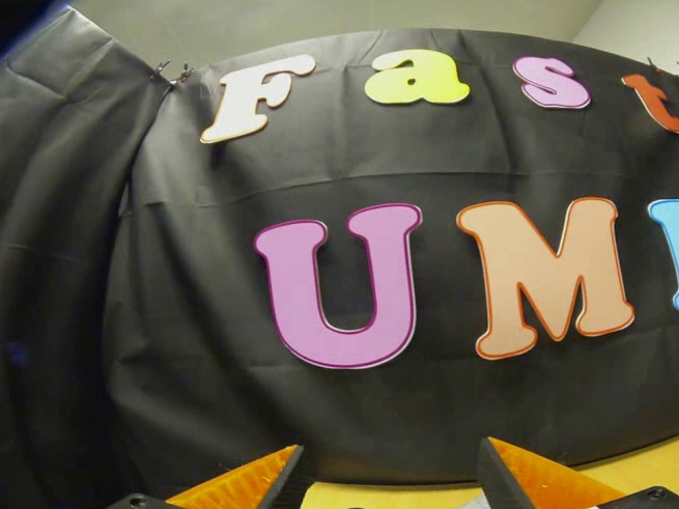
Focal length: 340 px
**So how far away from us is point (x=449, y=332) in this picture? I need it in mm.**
Depth: 540 mm.

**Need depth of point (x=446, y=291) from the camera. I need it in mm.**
The camera is 553 mm from point (x=446, y=291).

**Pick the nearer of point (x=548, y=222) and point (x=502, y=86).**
Point (x=548, y=222), I think.

